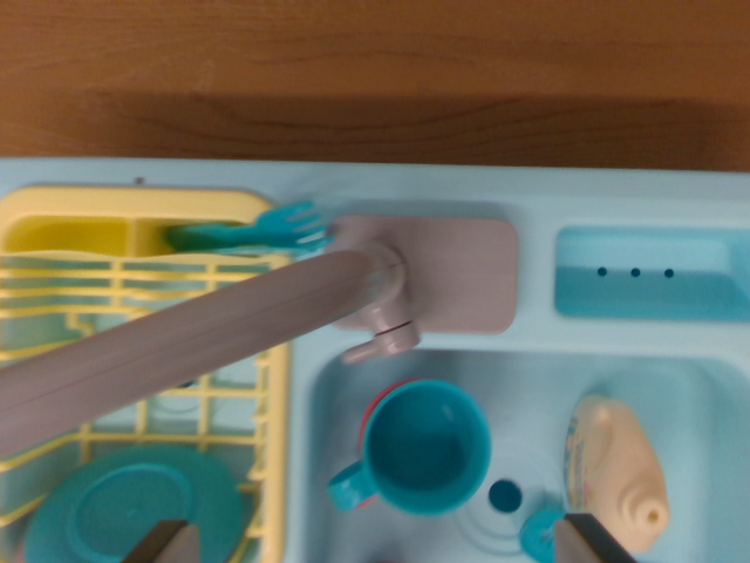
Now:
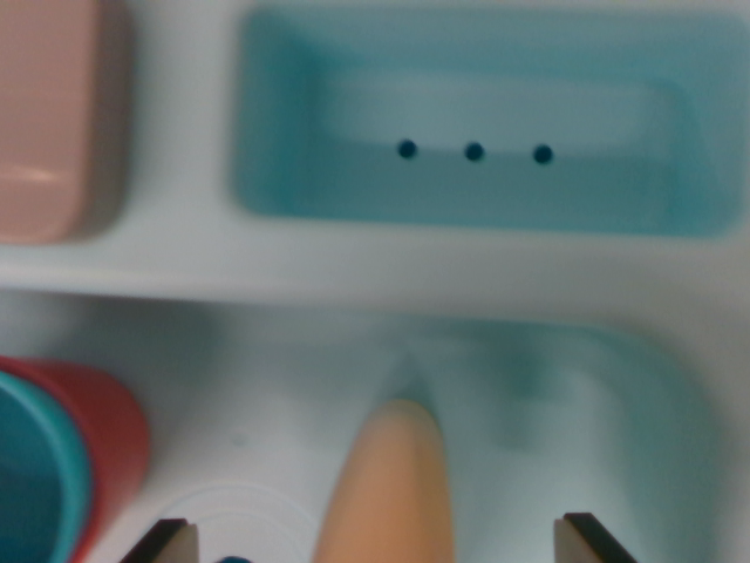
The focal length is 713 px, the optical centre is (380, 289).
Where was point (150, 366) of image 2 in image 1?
[460, 381]
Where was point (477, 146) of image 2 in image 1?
[637, 269]
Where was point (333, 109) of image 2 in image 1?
[567, 255]
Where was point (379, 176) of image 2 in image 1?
[589, 285]
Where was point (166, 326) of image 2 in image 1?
[468, 360]
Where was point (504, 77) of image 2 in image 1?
[651, 239]
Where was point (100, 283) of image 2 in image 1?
[505, 346]
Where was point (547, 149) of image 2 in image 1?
[671, 271]
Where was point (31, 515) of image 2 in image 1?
[422, 457]
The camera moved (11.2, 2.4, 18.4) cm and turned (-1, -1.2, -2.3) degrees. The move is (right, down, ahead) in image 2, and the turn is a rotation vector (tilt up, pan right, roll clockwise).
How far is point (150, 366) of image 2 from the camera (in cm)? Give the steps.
In image 1: (460, 381)
Lens distortion: small
With the camera's turn undone = (460, 381) rotated by (1, 1.2, 2.3) degrees = (471, 372)
Parallax in x = 471 - 150 = 321 px
Pixels from centre = 471 - 380 = 91 px
Depth = (focal length · move right - pixels from centre · move ahead) / parallax = (713 · 11.2 - 91 · 18.4) / 321 = (7985.6 - 1674.4) / 321 = 6311.2 / 321 = 19.7 cm
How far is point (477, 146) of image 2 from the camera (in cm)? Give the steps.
In image 1: (637, 269)
Lens distortion: small
With the camera's turn undone = (637, 269) rotated by (1, 1.2, 2.3) degrees = (655, 267)
Parallax in x = 655 - 477 = 178 px
Pixels from centre = 655 - 380 = 275 px
Depth = (focal length · move right - pixels from centre · move ahead) / parallax = (713 · 11.2 - 275 · 18.4) / 178 = (7985.6 - 5060) / 178 = 2925.6 / 178 = 16.4 cm
